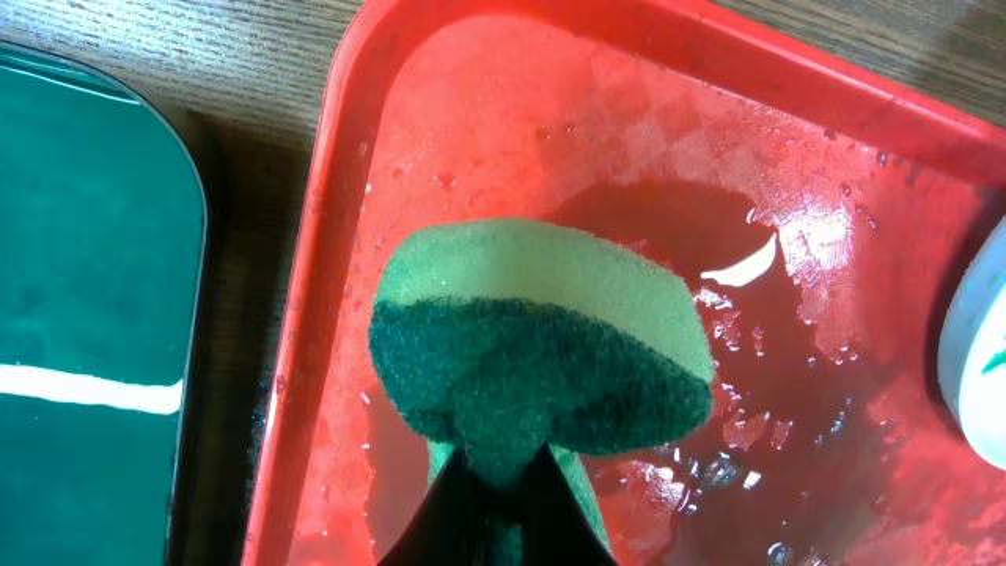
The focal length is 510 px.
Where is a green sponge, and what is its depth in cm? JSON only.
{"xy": [539, 345], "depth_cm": 7.8}
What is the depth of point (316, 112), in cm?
13.7
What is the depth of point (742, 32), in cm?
13.4
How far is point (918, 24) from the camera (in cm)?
16.1
